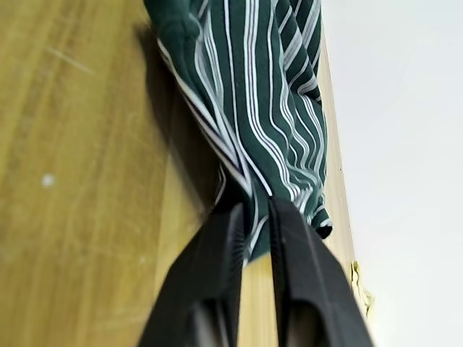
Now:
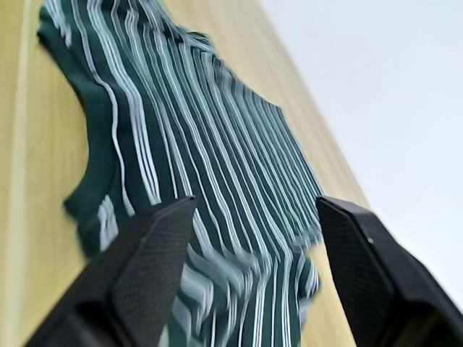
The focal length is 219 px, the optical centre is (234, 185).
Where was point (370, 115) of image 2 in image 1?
[397, 147]
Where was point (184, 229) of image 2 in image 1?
on the gripper
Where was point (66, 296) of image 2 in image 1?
on the gripper
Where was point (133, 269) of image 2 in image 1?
on the gripper
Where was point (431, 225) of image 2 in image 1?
[418, 279]
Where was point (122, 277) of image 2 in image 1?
on the gripper
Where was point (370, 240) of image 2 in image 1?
on the gripper
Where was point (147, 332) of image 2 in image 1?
on the gripper
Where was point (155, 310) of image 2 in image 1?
on the gripper
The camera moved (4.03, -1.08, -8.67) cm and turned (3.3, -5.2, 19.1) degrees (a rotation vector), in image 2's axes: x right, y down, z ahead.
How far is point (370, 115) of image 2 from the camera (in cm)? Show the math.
Same point in image 1: (397, 147)
Lens distortion: small
Without the rotation = (397, 147) rotated by (-3.3, 5.2, -19.1) degrees = (406, 100)
Shift in x = 406 - 370 = 36 px
Pixels from centre = 406 - 234 = 172 px
Depth = (focal length * move right - pixels from centre * move ahead) / shift = (219 * 4.03 - 172 * (-8.67)) / 36 = (882.57 - (-1491.24)) / 36 = 2373.81 / 36 = 65.9 cm
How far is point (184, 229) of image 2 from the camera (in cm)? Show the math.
Same point in image 1: it moves with the camera, so can't triangulate
Estimated depth: about 9.0 cm
